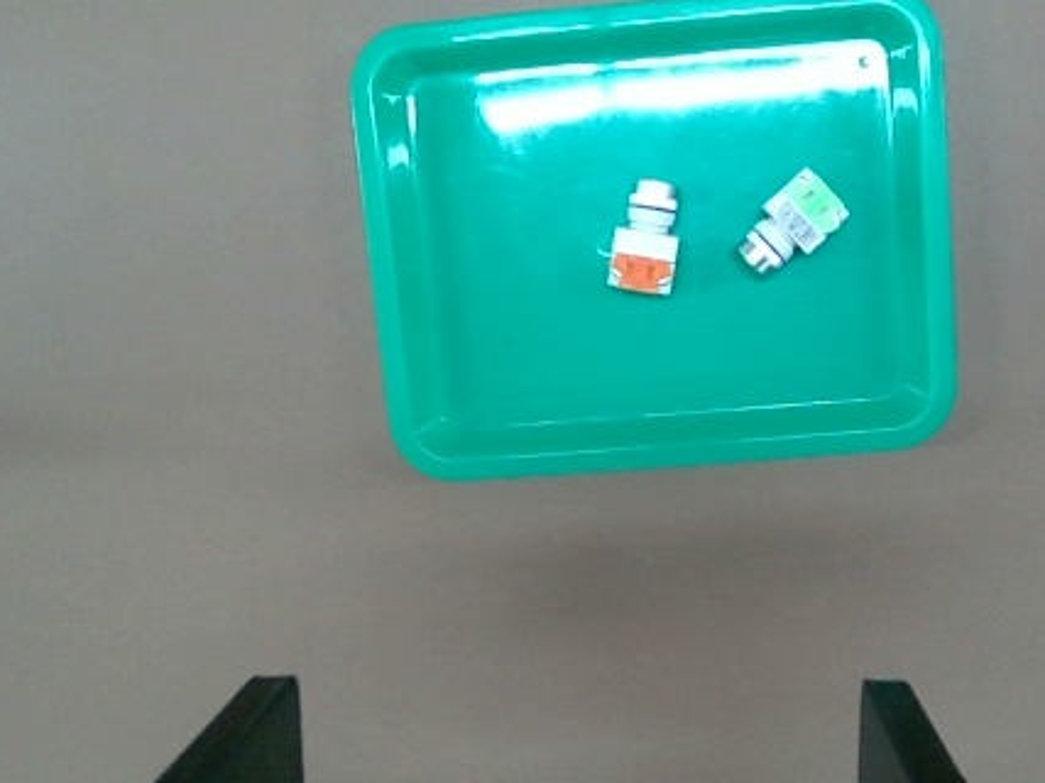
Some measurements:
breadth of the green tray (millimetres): 332
